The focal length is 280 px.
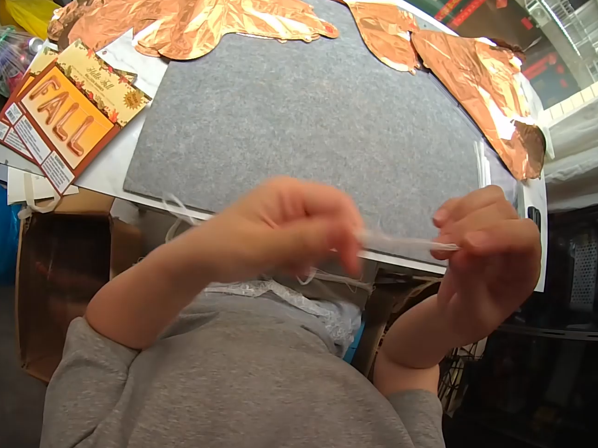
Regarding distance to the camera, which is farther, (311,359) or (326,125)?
(326,125)

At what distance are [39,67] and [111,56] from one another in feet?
0.417

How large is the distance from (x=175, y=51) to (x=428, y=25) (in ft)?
1.814

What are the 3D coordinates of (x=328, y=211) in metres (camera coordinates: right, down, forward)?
(0.018, -0.007, 0.171)

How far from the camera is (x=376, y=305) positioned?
0.705m

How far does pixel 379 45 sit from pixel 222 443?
0.576 m

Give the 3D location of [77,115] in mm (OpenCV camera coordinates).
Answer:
(-276, -138, 258)

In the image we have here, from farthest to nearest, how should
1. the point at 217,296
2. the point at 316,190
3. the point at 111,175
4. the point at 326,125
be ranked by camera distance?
the point at 217,296 → the point at 326,125 → the point at 111,175 → the point at 316,190

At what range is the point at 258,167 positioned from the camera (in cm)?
32.3

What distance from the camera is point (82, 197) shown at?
542 millimetres

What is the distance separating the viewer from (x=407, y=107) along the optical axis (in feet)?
1.337

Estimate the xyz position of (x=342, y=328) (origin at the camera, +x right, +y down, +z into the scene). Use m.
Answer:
(0.092, 0.206, 0.533)

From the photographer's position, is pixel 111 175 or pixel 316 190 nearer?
pixel 316 190

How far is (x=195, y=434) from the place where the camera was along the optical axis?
0.579 ft

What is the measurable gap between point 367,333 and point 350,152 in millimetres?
528

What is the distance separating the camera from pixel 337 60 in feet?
1.242

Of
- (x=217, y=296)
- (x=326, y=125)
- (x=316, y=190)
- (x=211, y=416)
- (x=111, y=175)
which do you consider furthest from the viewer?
(x=217, y=296)

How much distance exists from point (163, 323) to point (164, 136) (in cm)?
21.4

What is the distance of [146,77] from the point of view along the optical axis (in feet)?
0.977

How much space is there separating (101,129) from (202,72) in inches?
5.88

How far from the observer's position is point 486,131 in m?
0.475

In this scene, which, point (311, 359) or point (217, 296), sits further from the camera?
point (217, 296)

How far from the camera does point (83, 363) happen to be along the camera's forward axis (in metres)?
0.196
